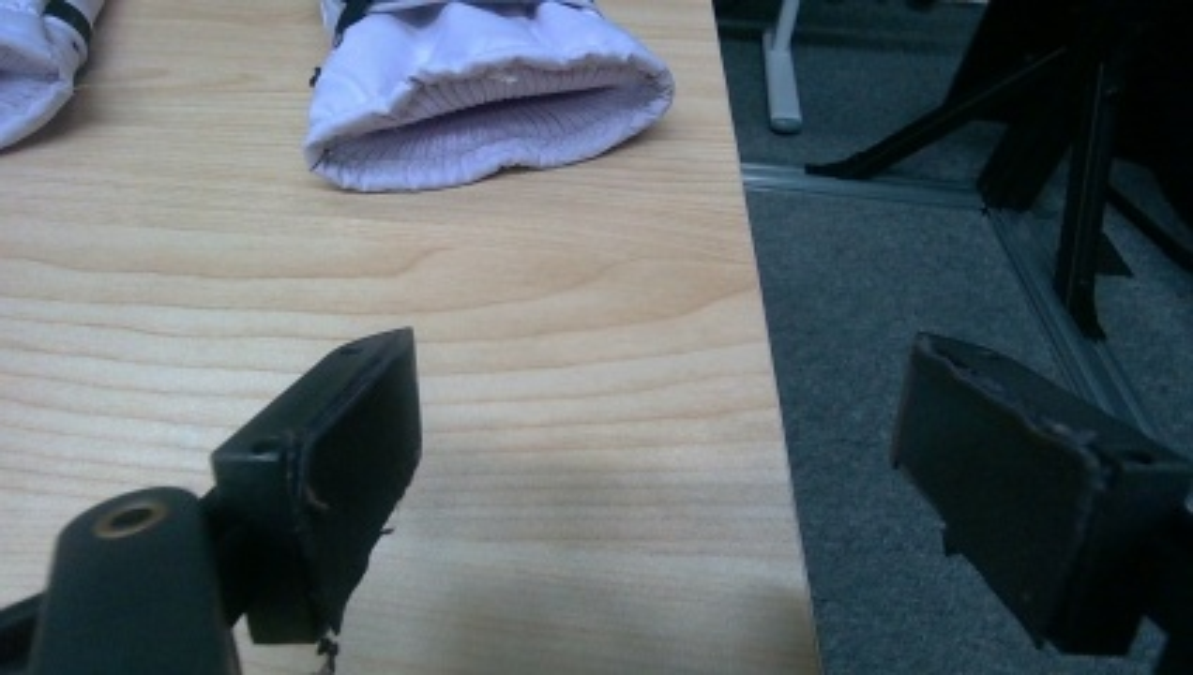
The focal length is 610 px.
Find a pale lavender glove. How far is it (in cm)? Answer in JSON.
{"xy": [471, 88], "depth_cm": 17.8}
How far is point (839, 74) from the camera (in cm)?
159.1
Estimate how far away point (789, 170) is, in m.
1.285
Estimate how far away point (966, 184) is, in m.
1.260
